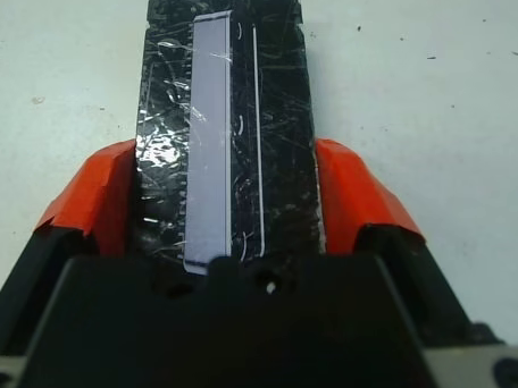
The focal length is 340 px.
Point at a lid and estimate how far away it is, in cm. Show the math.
Location: (222, 89)
Edge pixels: (138, 133), (313, 126)
Size in pixels = sqrt((313 - 138)**2 + (133 - 126)**2) = 175 px
Actual size ~ 6.2 cm
Depth = focal length * actual size / size in pixels = 340 * 6.2 / 175 = 12.0 cm
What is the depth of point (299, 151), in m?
0.116
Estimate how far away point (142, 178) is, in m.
0.116
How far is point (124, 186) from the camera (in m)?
0.109
